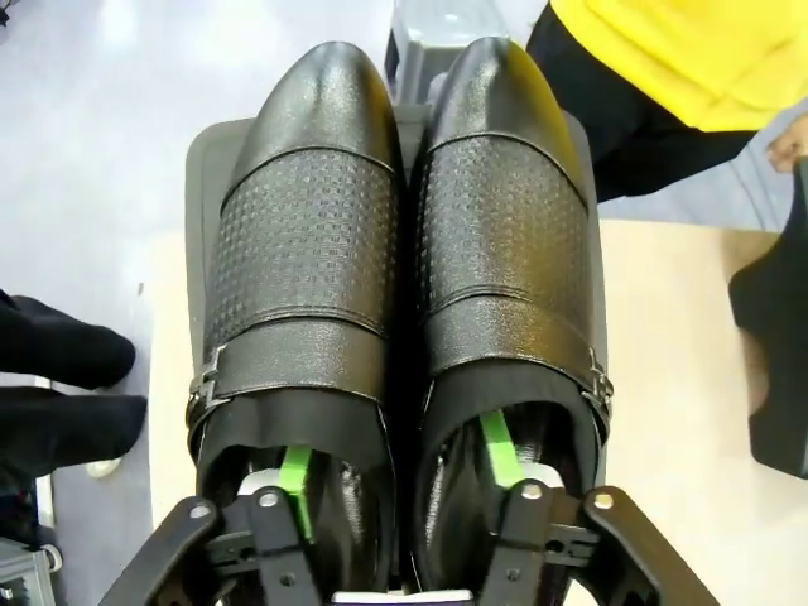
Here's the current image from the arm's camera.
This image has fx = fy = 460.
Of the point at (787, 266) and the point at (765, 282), the point at (787, 266) is higher.
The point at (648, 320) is 0 centimetres above the tabletop.
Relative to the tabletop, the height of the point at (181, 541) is 22 centimetres.
